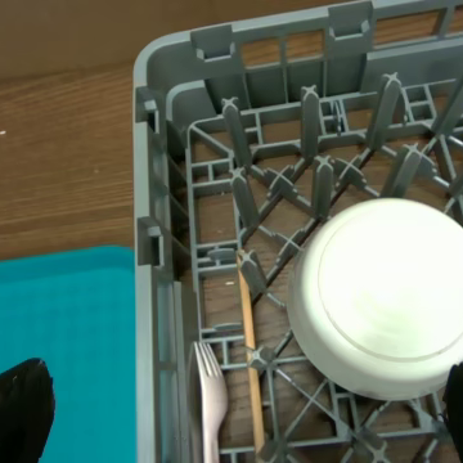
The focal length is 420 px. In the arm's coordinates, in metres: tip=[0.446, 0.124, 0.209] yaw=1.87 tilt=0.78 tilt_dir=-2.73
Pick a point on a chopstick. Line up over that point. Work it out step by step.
Chopstick: pixel (251, 360)
Going straight down, the gripper lands at: (284, 382)
Offset right in the image ≈ -0.021 m
Offset up in the image ≈ 0.013 m
Image right, in the arm's axes = (cos(yaw), sin(yaw)) = (cos(1.87), sin(1.87)) = (-0.295, 0.956)
Image up, in the arm's axes = (-sin(yaw), cos(yaw)) = (-0.956, -0.295)
Move = offset right · image right + offset up · image up = -0.021 · (-0.295, 0.956) + 0.013 · (-0.956, -0.295) = (-0.006, -0.024) m
New position = tip + move = (0.446, 0.124) + (-0.006, -0.024) = (0.440, 0.100) m
Distance to move = √((-0.006)² + (-0.024)²) = 0.025 m
Lined up before moving (within 0.02 m)? 0.025 ≥ 0.02, so no
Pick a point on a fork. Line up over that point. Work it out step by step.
Fork: pixel (211, 399)
Going straight down, the gripper lands at: (284, 382)
Offset right in the image ≈ -0.045 m
Offset up in the image ≈ -0.011 m
Image right, in the arm's axes = (cos(yaw), sin(yaw)) = (cos(1.87), sin(1.87)) = (-0.295, 0.956)
Image up, in the arm's axes = (-sin(yaw), cos(yaw)) = (-0.956, -0.295)
Move = offset right · image right + offset up · image up = -0.045 · (-0.295, 0.956) + (-0.011) · (-0.956, -0.295) = (0.024, -0.040) m
New position = tip + move = (0.446, 0.124) + (0.024, -0.040) = (0.470, 0.084) m
Distance to move = √(0.024² + (-0.040)²) = 0.047 m
Lined up before moving (within 0.02 m)? 0.047 ≥ 0.02, so no
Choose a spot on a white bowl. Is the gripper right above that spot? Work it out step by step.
White bowl: pixel (396, 302)
Going straight down, the gripper lands at: (284, 382)
Offset right in the image ≈ 0.061 m
Offset up in the image ≈ 0.038 m
Image right, in the arm's axes = (cos(yaw), sin(yaw)) = (cos(1.87), sin(1.87)) = (-0.295, 0.956)
Image up, in the arm's axes = (-sin(yaw), cos(yaw)) = (-0.956, -0.295)
Move = offset right · image right + offset up · image up = 0.061 · (-0.295, 0.956) + 0.038 · (-0.956, -0.295) = (-0.054, 0.047) m
New position = tip + move = (0.446, 0.124) + (-0.054, 0.047) = (0.392, 0.171) m
Distance to move = √((-0.054)² + 0.047²) = 0.072 m
Lined up (within 0.02 m)? 0.072 ≥ 0.02, so no
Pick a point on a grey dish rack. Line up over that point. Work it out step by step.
Grey dish rack: pixel (152, 153)
Going straight down, the gripper lands at: (284, 382)
Offset right in the image ≈ -0.079 m
Offset up in the image ≈ 0.137 m
Image right, in the arm's axes = (cos(yaw), sin(yaw)) = (cos(1.87), sin(1.87)) = (-0.295, 0.956)
Image up, in the arm's axes = (-sin(yaw), cos(yaw)) = (-0.956, -0.295)
Move = offset right · image right + offset up · image up = -0.079 · (-0.295, 0.956) + 0.137 · (-0.956, -0.295) = (-0.108, -0.116) m
New position = tip + move = (0.446, 0.124) + (-0.108, -0.116) = (0.338, 0.008) m
Distance to move = √((-0.108)² + (-0.116)²) = 0.158 m
Lined up before moving (within 0.02 m)? 0.158 ≥ 0.02, so no
